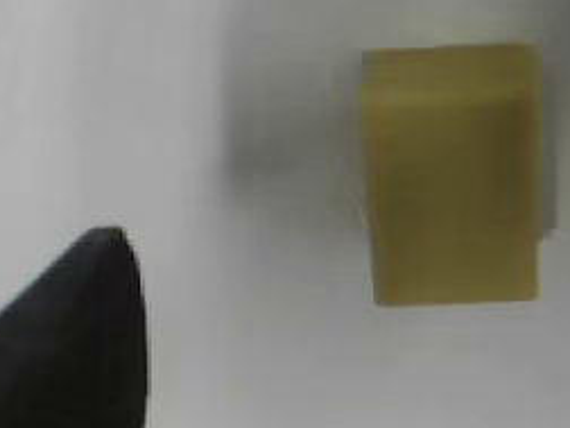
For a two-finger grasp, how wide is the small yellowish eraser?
approximately 0.8in
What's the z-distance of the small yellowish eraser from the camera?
approximately 5.0in
